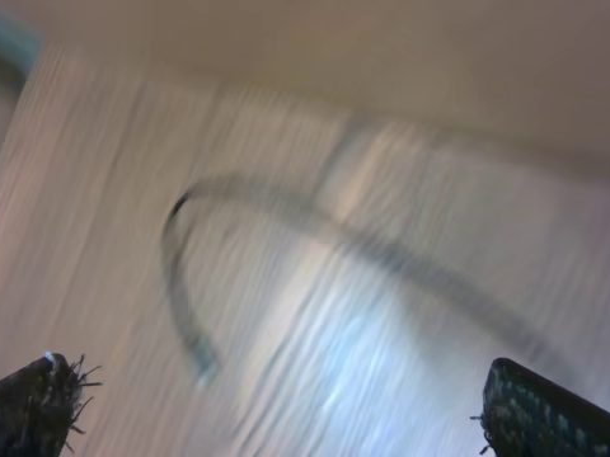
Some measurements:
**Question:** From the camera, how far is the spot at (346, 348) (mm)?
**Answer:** approx. 294 mm

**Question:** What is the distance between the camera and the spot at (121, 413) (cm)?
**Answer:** approx. 34.3 cm

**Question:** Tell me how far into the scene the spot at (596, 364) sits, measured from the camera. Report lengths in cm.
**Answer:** approx. 24.8 cm

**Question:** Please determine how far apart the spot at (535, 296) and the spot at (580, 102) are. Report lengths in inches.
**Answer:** approx. 4.8 in

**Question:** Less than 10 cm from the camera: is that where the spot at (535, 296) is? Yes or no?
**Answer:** no

